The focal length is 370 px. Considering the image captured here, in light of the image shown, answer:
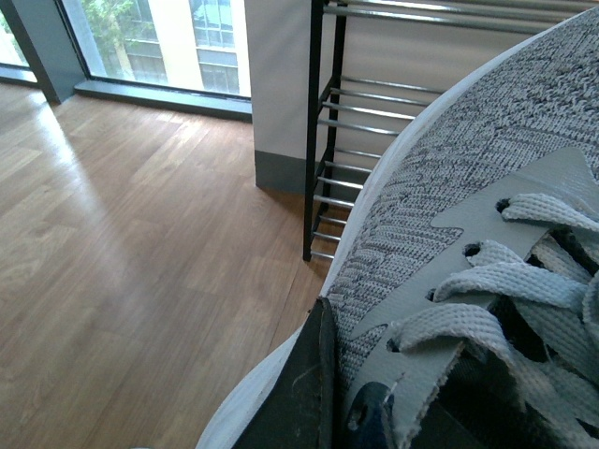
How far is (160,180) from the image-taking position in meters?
0.942

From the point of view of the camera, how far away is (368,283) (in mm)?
90

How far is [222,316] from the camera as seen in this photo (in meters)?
0.659

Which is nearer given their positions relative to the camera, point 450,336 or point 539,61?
point 450,336

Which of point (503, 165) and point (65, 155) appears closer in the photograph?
point (503, 165)

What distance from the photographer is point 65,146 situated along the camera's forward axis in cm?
105.6

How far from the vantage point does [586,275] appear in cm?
7.6

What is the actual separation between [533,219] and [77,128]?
1310 mm

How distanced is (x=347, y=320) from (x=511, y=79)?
0.089 m

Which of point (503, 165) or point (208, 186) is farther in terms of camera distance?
point (208, 186)

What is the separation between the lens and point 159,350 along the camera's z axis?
614 millimetres

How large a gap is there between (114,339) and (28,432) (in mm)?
162

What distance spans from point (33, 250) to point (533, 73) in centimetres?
92.4

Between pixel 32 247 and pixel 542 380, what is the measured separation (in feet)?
3.082

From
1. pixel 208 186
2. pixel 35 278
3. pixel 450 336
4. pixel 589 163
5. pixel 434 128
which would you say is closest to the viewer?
pixel 450 336

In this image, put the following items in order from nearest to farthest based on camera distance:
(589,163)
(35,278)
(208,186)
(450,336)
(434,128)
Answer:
(450,336)
(589,163)
(434,128)
(35,278)
(208,186)

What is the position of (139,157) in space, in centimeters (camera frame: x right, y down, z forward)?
(-43.3, -19.5, 101.1)

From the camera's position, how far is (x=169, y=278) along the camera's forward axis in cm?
72.2

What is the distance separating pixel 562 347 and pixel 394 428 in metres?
0.037

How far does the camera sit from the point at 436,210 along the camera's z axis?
93 millimetres

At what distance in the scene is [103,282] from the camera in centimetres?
71.5

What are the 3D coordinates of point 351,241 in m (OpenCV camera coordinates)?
(0.017, 0.004, 0.124)

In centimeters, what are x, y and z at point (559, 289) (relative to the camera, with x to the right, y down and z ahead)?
(5.0, 1.1, 7.0)
